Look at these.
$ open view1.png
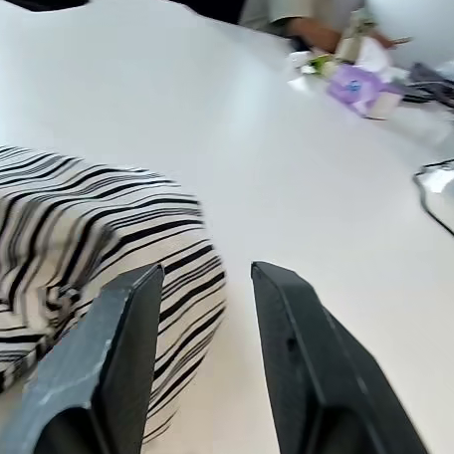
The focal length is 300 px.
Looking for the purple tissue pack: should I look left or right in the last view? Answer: right
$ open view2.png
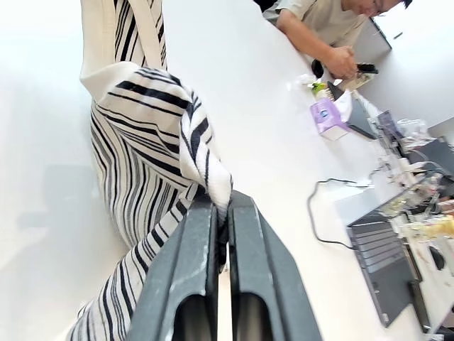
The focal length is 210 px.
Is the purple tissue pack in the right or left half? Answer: right
